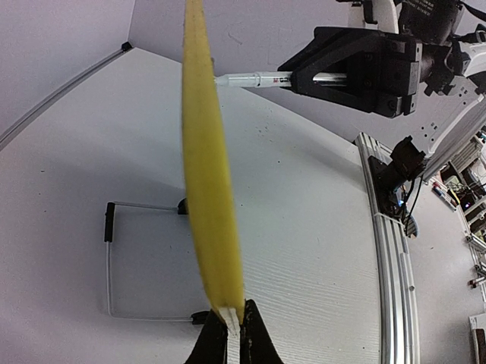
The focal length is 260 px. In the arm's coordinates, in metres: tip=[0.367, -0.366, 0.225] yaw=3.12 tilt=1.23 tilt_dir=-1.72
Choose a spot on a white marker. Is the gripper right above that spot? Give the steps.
White marker: pixel (257, 79)
Where the gripper would land: (173, 348)
Error right in the picture ≈ 0.000 m
Error up in the picture ≈ 0.115 m
Picture right, in the arm's axes = (cos(yaw), sin(yaw)) = (cos(3.12), sin(3.12)) = (-1.000, 0.022)
Picture up, in the arm's axes = (-sin(yaw), cos(yaw)) = (-0.022, -1.000)
Move = error right * picture right + error up * picture up = 0.000 * (-1.000, 0.022) + 0.115 * (-0.022, -1.000) = (-0.003, -0.115) m
Target = tip + move = (0.367, -0.366) + (-0.003, -0.115) = (0.364, -0.481) m
Distance to move = sqrt((-0.003)^2 + (-0.115)^2) = 0.115 m
Lined up (within 0.02 m)? 0.115 >= 0.02, so no
